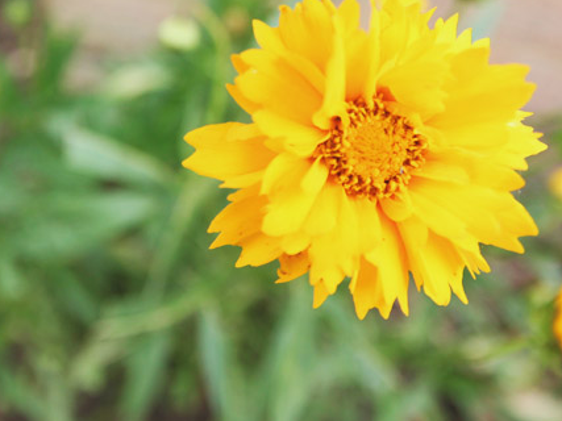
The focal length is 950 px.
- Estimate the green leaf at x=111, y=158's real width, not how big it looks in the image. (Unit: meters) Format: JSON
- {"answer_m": 0.010}
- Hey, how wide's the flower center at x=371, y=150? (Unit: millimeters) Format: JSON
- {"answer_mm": 15}
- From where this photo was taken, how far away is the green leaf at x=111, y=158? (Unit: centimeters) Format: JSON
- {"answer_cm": 23.8}
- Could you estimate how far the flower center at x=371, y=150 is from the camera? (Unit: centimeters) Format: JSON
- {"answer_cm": 13.2}
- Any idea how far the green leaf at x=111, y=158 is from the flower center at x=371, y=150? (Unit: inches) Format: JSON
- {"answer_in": 4.5}
